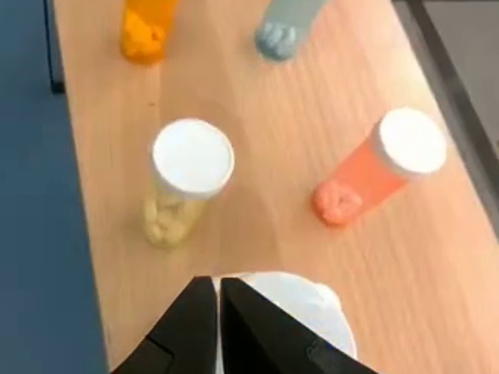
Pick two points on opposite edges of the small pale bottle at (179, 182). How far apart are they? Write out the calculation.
Physical size ≈ 2.1 cm
Edges: (153, 179), (221, 189)
Size in the image = sqrt((221 - 153)^2 + (189 - 179)^2) = 69 px
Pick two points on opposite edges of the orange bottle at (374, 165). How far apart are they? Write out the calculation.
Physical size ≈ 2.2 cm
Edges: (361, 143), (391, 192)
Size in the image = sqrt((391 - 361)^2 + (192 - 143)^2) = 57 px
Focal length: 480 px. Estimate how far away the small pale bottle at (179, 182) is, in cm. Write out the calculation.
Distance from the camera = focal length * physical size / size in the image = 480 * 2.1 / 69 = 14.6 cm
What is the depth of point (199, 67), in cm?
24.4
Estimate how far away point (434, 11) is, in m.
1.879
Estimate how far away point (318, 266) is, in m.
0.214
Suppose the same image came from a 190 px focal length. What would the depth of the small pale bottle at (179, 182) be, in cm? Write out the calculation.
Distance from the camera = focal length * physical size / size in the image = 190 * 2.1 / 69 = 5.8 cm
